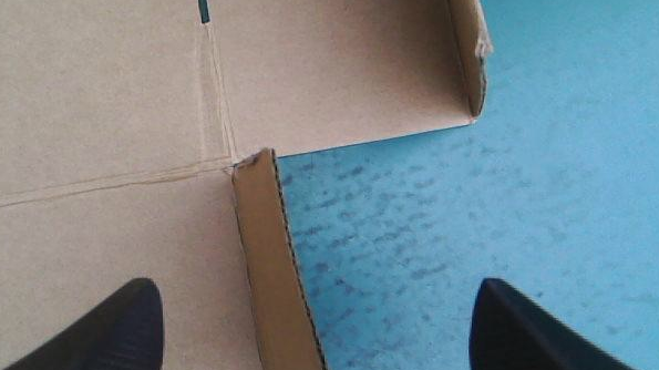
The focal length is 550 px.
Please estimate the fingertips' distance from the box at pixel <112, 110>. [mm]
=> about 138 millimetres
